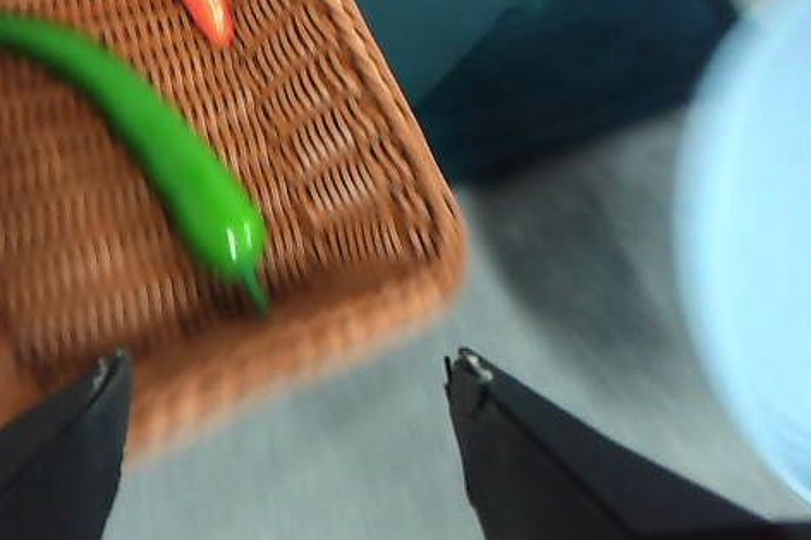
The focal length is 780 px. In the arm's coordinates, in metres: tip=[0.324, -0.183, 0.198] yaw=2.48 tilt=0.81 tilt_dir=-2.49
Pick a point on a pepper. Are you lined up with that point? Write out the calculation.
Pepper: pixel (143, 133)
Spot straight below the gripper: (168, 483)
Offset right in the picture ≈ -0.023 m
Offset up in the picture ≈ 0.122 m
Picture right, in the arm's axes = (cos(yaw), sin(yaw)) = (cos(2.48), sin(2.48)) = (-0.789, 0.614)
Picture up, in the arm's axes = (-sin(yaw), cos(yaw)) = (-0.614, -0.789)
Move = offset right * picture right + offset up * picture up = -0.023 * (-0.789, 0.614) + 0.122 * (-0.614, -0.789) = (-0.057, -0.110) m
New position = tip + move = (0.324, -0.183) + (-0.057, -0.110) = (0.267, -0.293) m
Distance to move = sqrt((-0.057)^2 + (-0.110)^2) = 0.124 m
Lined up (within 0.02 m)? 0.124 >= 0.02, so no
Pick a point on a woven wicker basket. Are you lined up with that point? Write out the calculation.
Woven wicker basket: pixel (332, 133)
Spot straight below the gripper: (168, 483)
Offset right in the picture ≈ 0.054 m
Offset up in the picture ≈ 0.133 m
Picture right, in the arm's axes = (cos(yaw), sin(yaw)) = (cos(2.48), sin(2.48)) = (-0.789, 0.614)
Picture up, in the arm's axes = (-sin(yaw), cos(yaw)) = (-0.614, -0.789)
Move = offset right * picture right + offset up * picture up = 0.054 * (-0.789, 0.614) + 0.133 * (-0.614, -0.789) = (-0.124, -0.072) m
New position = tip + move = (0.324, -0.183) + (-0.124, -0.072) = (0.200, -0.255) m
Distance to move = sqrt((-0.124)^2 + (-0.072)^2) = 0.143 m
Lined up (within 0.02 m)? 0.143 >= 0.02, so no
